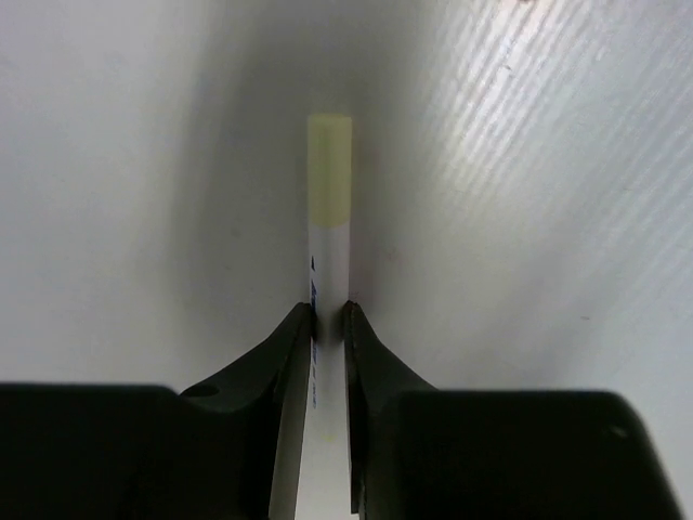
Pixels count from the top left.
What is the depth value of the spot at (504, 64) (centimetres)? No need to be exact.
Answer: approximately 11 centimeters
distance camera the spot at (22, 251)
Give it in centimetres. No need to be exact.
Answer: approximately 16 centimeters
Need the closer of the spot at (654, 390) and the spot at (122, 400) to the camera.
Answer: the spot at (122, 400)
